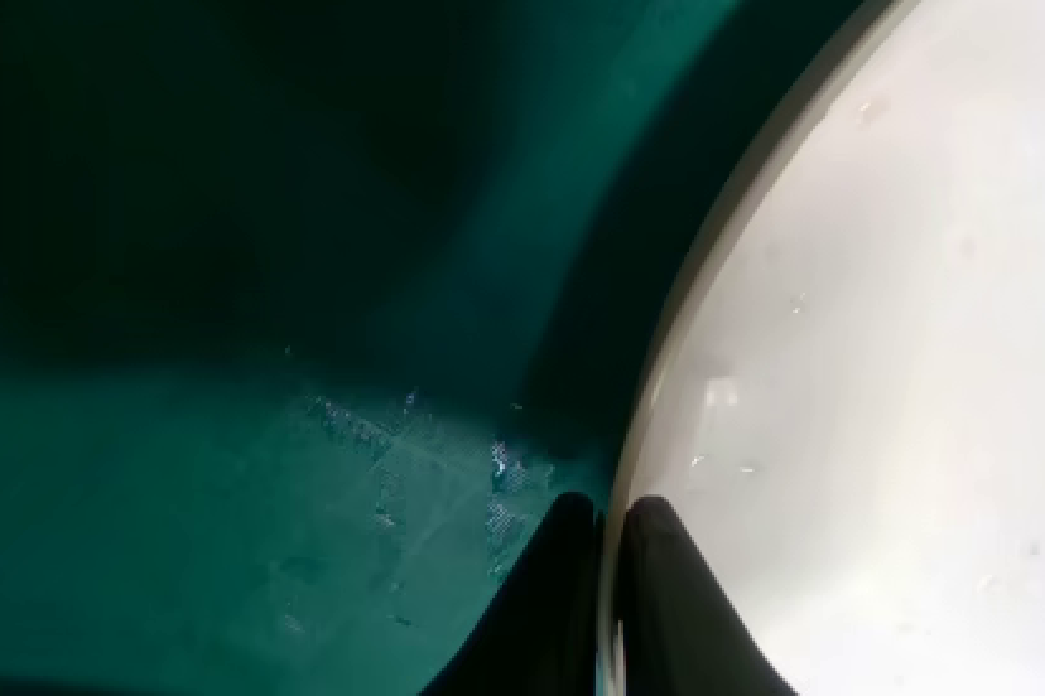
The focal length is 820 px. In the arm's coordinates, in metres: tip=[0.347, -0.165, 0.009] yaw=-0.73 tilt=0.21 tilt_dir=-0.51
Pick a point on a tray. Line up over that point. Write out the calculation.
Tray: pixel (306, 167)
Where the gripper would land: (584, 461)
Error right in the image: about -0.029 m
Error up in the image: about 0.043 m
Image right, in the arm's axes = (cos(yaw), sin(yaw)) = (cos(-0.73), sin(-0.73)) = (0.745, -0.667)
Image up, in the arm's axes = (-sin(yaw), cos(yaw)) = (0.667, 0.745)
Move = error right * image right + error up * image up = -0.029 * (0.745, -0.667) + 0.043 * (0.667, 0.745) = (0.007, 0.051) m
New position = tip + move = (0.347, -0.165) + (0.007, 0.051) = (0.354, -0.114) m
Distance to move = sqrt(0.007^2 + 0.051^2) = 0.051 m
Lined up before the move (within 0.02 m)? 0.051 >= 0.02, so no
